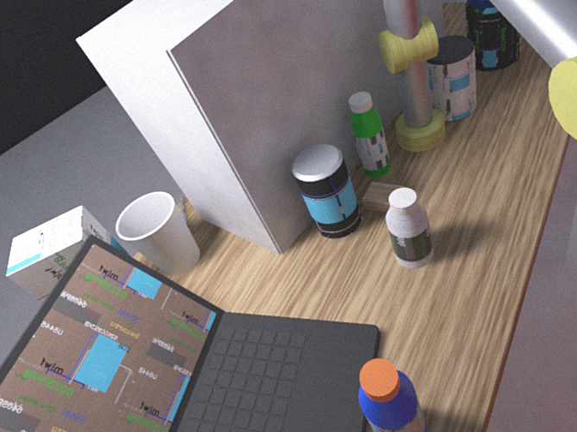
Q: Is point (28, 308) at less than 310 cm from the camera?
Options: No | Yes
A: Yes
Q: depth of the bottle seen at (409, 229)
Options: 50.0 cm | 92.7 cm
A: 50.0 cm
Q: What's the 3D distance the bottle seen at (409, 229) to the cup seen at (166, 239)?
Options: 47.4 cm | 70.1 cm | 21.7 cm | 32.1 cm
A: 32.1 cm
